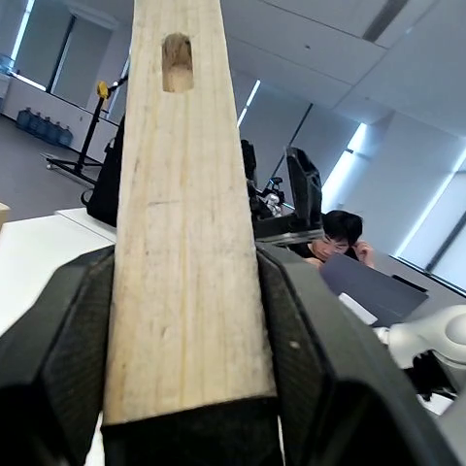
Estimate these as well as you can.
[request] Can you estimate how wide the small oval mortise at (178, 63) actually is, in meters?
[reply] 0.01 meters
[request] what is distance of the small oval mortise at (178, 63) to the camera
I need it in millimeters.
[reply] 114 millimeters
